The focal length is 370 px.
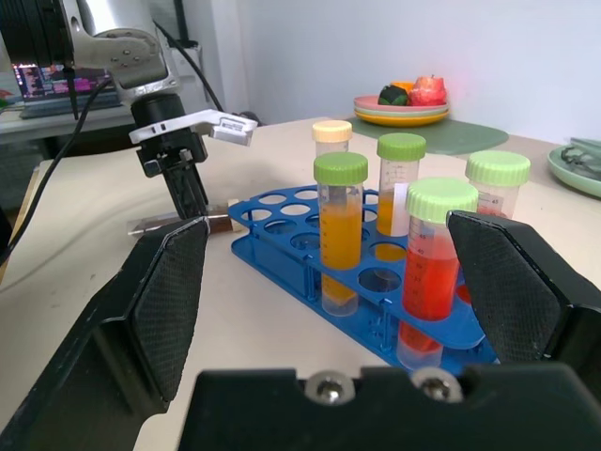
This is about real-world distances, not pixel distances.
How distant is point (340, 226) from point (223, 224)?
0.181 meters

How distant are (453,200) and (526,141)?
0.562 meters

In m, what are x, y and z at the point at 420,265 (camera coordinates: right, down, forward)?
(0.066, 0.023, 0.196)

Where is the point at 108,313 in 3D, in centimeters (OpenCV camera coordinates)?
(-3.1, 1.5, 6.1)

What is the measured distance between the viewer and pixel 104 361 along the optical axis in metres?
0.060

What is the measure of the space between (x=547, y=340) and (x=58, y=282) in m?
0.375

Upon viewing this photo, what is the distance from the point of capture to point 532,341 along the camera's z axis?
68 mm

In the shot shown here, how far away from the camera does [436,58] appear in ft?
2.420

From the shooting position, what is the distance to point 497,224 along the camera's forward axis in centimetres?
8.2

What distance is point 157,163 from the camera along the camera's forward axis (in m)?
0.346

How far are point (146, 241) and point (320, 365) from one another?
192 millimetres

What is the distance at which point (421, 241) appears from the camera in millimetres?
190

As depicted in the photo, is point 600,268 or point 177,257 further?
point 600,268

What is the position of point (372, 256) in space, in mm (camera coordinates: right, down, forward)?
(54, 24, 263)

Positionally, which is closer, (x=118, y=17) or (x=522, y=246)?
(x=522, y=246)

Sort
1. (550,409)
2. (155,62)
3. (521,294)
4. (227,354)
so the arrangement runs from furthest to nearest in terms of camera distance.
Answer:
1. (155,62)
2. (227,354)
3. (521,294)
4. (550,409)

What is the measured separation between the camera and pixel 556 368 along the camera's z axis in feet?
0.160

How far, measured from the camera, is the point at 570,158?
1.540 ft

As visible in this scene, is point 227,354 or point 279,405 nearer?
point 279,405

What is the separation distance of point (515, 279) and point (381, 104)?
0.764 m

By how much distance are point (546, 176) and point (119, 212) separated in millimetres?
553

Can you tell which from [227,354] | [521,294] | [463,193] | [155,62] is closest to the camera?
[521,294]

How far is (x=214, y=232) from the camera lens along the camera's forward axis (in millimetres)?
388
